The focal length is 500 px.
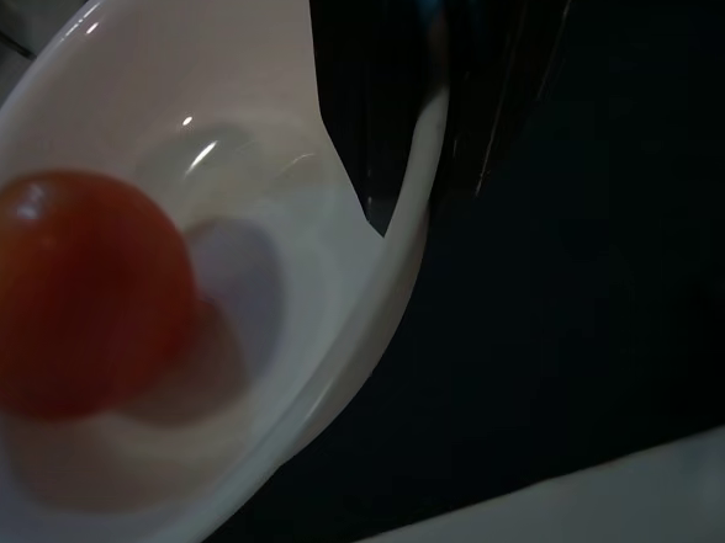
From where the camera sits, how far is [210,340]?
129 mm

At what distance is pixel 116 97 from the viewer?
0.152 metres

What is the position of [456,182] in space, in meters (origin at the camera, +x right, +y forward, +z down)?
(0.013, 0.069, -0.012)

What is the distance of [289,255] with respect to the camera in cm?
13.0

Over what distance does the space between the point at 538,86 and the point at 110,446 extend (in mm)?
121

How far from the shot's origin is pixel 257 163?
0.477 ft

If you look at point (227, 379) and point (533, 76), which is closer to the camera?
point (533, 76)

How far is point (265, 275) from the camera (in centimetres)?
13.1

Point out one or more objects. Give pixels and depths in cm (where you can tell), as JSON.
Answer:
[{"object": "white bowl", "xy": [225, 304], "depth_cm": 13.1}, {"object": "red tomato", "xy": [77, 292]}]

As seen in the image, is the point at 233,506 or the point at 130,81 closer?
the point at 233,506

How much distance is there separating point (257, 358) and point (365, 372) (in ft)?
0.186

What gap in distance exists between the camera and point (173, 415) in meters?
0.123

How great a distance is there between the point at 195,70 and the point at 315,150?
47 millimetres

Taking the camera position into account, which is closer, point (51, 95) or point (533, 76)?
point (533, 76)

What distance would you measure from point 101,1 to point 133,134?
0.120 feet

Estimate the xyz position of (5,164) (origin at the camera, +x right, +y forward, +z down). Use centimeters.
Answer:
(-10.0, 14.1, -3.0)

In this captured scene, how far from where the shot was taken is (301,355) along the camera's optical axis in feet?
0.386

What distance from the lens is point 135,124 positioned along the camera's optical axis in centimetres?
15.4
